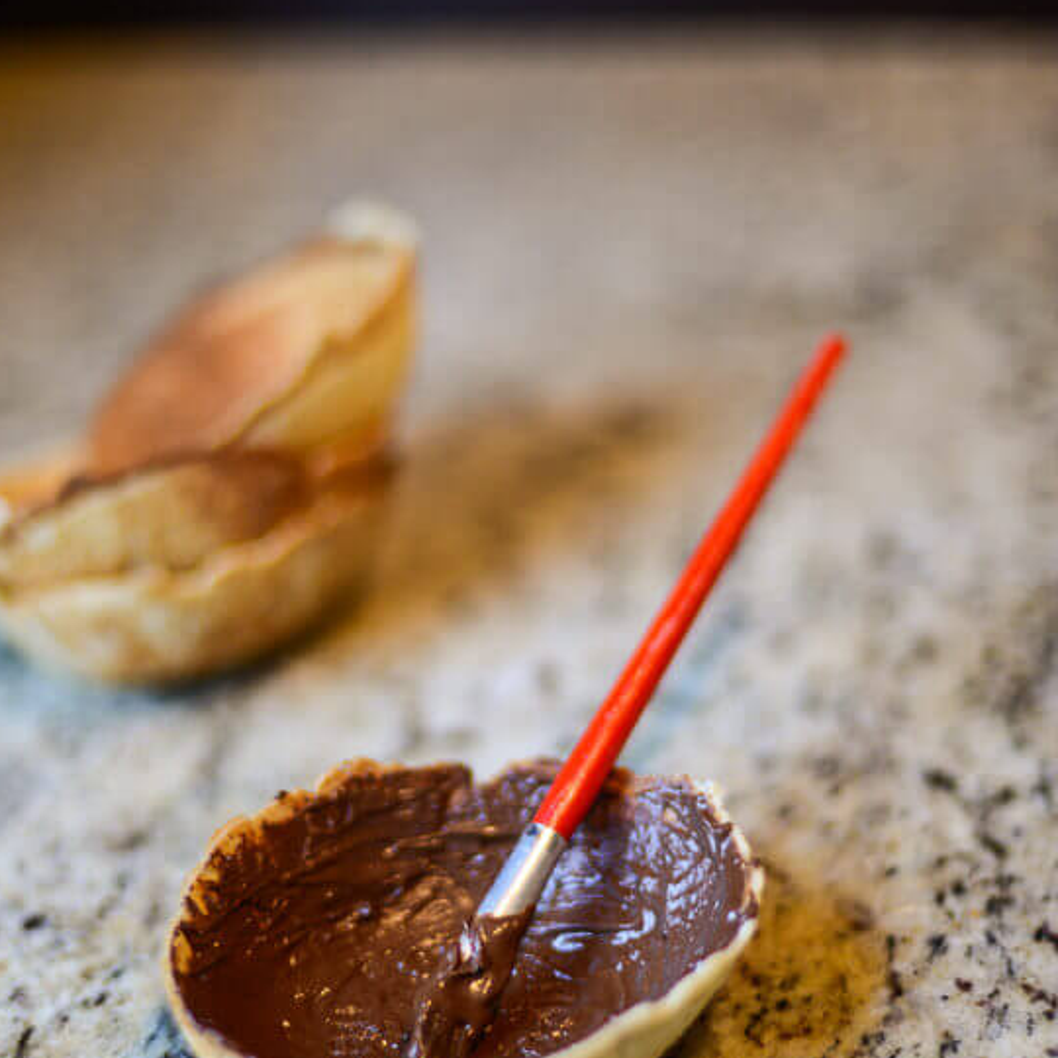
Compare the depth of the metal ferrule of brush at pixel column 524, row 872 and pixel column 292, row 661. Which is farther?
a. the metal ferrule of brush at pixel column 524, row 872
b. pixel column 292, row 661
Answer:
b.
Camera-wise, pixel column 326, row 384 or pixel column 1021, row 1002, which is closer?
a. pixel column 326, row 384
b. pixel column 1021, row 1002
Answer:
b.
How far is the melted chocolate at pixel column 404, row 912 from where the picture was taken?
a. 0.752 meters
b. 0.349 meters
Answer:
b.
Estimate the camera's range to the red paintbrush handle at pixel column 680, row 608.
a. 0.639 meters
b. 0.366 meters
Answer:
b.
